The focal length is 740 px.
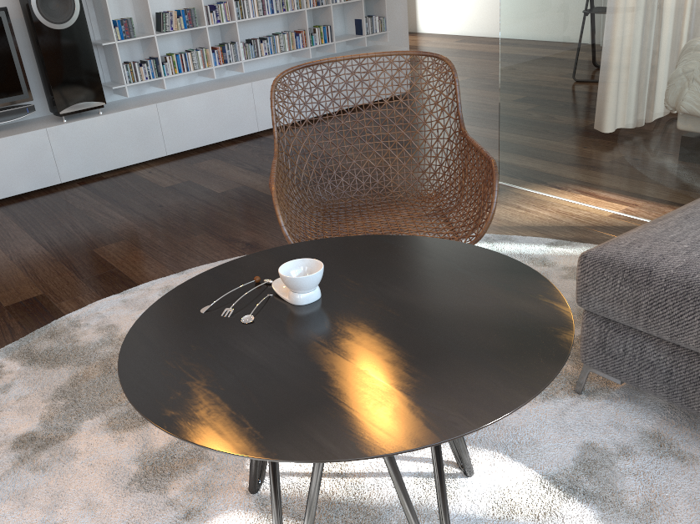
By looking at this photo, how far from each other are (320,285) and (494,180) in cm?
95

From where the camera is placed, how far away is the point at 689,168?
2.73m

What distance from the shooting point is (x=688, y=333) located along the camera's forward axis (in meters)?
1.57

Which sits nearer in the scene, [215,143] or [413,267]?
[413,267]

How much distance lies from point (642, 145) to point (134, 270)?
202 centimetres

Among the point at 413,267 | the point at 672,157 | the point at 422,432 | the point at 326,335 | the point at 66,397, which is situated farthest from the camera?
the point at 672,157

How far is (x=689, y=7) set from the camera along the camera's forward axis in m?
2.57

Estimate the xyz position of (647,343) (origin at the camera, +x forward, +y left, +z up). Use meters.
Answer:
(1.68, -0.68, -0.19)

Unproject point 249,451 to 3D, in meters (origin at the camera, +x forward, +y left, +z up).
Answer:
(1.06, 0.15, -0.28)

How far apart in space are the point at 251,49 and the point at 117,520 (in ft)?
12.2

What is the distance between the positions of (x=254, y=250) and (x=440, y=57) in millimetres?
1034

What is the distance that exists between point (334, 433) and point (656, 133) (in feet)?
7.20

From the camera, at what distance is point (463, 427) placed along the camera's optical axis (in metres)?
1.06

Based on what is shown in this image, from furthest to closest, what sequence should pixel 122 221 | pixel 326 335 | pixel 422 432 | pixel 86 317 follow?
pixel 122 221, pixel 86 317, pixel 326 335, pixel 422 432

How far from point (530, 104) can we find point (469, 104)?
1.84 meters

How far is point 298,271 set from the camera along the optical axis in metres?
1.52

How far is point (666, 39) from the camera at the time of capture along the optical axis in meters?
2.66

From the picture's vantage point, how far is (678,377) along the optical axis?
1634 mm

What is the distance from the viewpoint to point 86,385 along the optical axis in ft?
7.07

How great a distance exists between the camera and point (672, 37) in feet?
8.67

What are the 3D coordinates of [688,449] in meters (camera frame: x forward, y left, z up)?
(1.66, -0.77, -0.43)

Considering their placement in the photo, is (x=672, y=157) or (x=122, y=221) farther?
(x=122, y=221)
